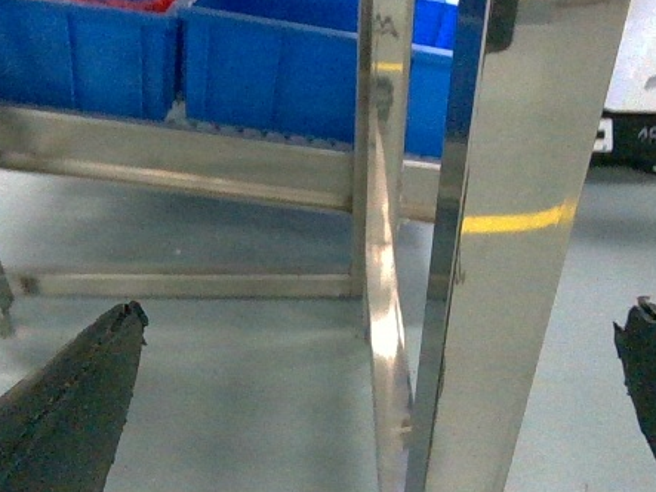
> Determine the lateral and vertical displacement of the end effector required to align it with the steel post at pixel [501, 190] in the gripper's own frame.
The gripper should go 4.6 centimeters right and 2.4 centimeters down.
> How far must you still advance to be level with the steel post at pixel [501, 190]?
8.6 centimeters from the fingertips.
